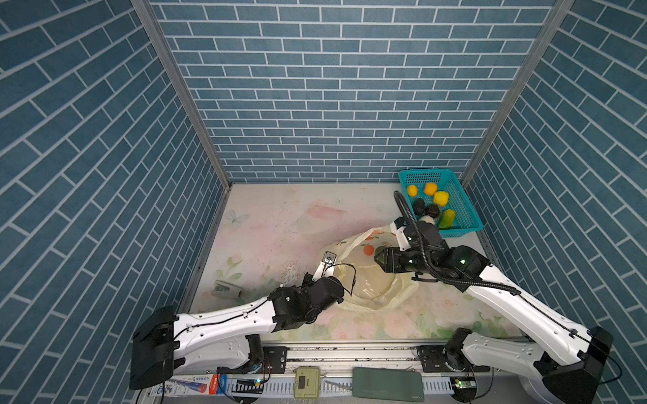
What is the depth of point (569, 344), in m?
0.400
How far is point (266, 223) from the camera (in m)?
1.090
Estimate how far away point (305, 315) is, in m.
0.562
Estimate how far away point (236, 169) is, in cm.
121.5
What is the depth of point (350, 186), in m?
1.245
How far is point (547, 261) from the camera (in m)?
0.784
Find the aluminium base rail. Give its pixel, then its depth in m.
(335, 361), 0.768 m
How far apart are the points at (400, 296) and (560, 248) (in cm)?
49.3
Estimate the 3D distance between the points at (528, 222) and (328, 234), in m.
0.728
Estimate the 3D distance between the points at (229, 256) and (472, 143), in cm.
113.8
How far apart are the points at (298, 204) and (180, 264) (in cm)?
51.8
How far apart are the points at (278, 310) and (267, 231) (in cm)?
57.8
